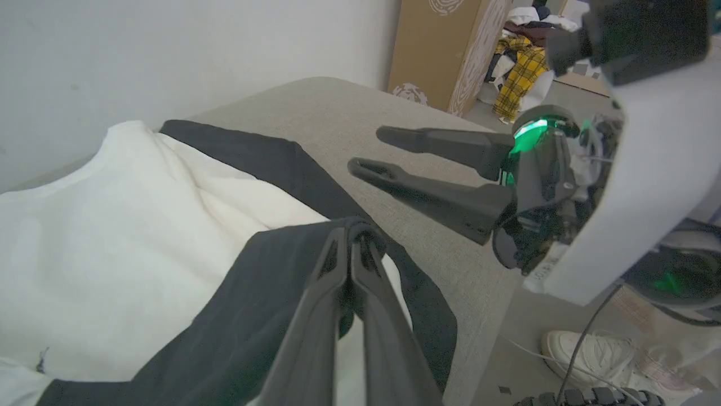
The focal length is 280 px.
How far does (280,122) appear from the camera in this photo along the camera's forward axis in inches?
15.83

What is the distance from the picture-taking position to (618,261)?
0.341 ft

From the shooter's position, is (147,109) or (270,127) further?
(147,109)

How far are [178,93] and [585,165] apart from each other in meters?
0.635

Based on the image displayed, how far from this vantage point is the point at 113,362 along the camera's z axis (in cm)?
17.1

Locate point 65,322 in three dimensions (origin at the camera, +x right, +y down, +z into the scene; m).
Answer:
(-0.198, 0.086, 0.178)

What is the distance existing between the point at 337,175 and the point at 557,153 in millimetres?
224

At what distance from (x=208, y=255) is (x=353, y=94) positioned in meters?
0.390

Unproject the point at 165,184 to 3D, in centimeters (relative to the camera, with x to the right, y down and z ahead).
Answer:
(-18.2, -1.2, 26.0)

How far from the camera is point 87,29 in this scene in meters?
0.386

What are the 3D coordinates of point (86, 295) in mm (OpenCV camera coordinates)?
(-198, 72, 195)

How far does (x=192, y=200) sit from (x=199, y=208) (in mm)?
13

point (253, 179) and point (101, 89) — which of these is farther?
point (101, 89)

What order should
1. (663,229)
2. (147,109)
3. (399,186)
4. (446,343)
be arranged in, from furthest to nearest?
(147,109)
(446,343)
(399,186)
(663,229)

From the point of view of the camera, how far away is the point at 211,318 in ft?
0.611

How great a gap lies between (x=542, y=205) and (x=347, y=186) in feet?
0.695

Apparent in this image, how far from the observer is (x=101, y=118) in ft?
1.488

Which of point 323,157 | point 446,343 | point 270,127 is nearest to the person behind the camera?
point 446,343

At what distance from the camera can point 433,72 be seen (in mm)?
994

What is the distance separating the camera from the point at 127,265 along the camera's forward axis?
21.4cm

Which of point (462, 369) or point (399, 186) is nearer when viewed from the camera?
point (399, 186)

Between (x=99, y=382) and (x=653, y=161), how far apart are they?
0.294 meters

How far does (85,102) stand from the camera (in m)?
0.427
